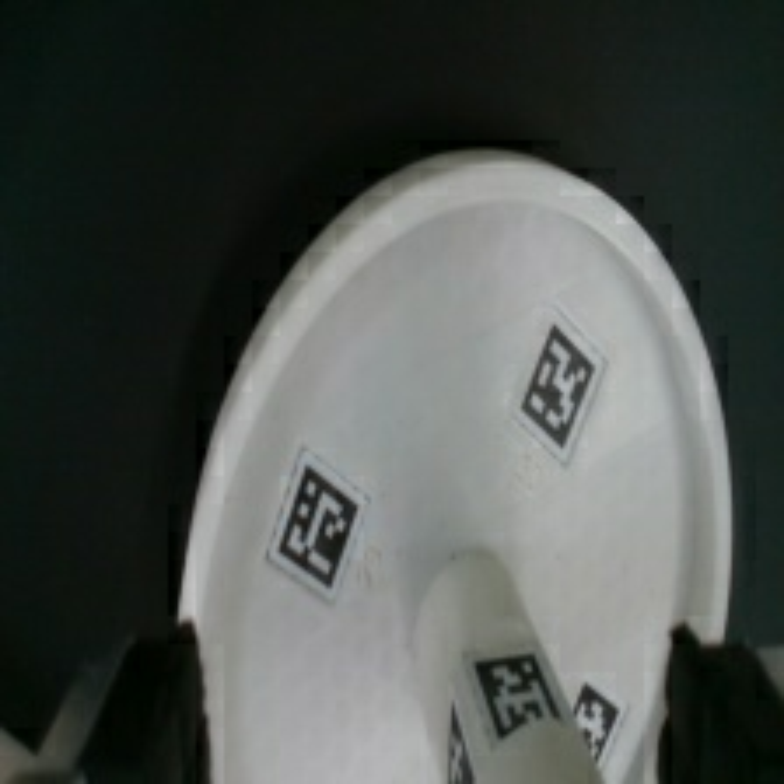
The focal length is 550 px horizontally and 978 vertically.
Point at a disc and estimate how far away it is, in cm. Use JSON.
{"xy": [484, 351], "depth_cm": 18.8}
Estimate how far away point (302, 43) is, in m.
0.16
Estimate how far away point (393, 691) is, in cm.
20.4
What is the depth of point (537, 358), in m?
0.19
